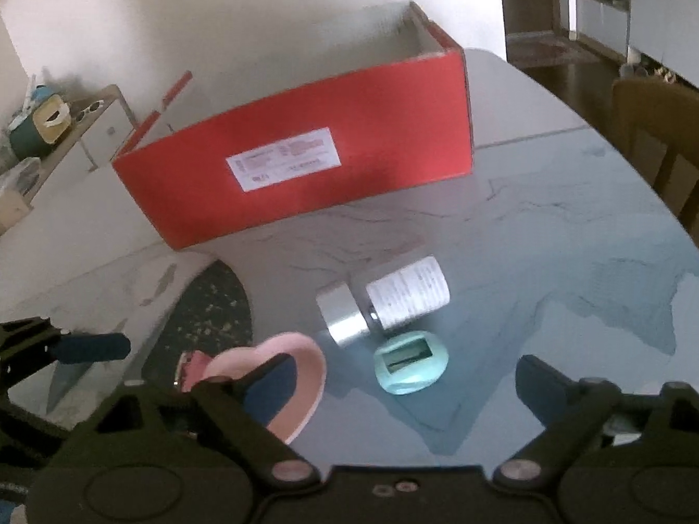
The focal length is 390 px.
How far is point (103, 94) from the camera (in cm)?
85.6
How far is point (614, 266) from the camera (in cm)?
21.6
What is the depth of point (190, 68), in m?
0.94
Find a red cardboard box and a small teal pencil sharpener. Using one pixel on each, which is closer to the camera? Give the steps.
Red cardboard box: pixel (359, 109), depth ≈ 23.5 cm
Small teal pencil sharpener: pixel (411, 360), depth ≈ 18.5 cm
Comparison: 18.5 < 23.5
Closer: small teal pencil sharpener
